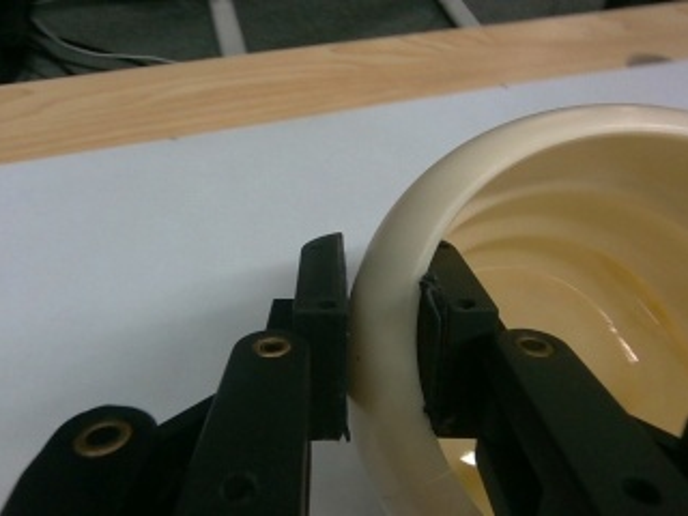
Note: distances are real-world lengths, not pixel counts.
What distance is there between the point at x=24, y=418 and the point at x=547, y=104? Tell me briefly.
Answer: They're about 30.6 centimeters apart.
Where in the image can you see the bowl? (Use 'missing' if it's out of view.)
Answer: x=626, y=267
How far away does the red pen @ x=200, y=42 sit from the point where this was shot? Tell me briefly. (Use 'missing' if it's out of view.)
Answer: missing
